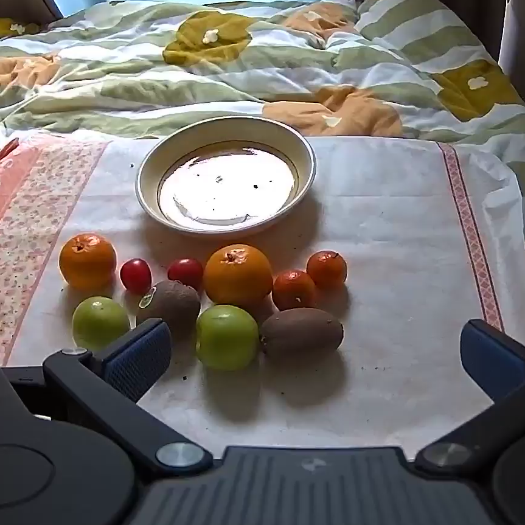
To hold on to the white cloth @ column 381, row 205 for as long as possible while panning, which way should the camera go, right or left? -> right
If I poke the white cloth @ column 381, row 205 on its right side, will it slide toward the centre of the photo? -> yes
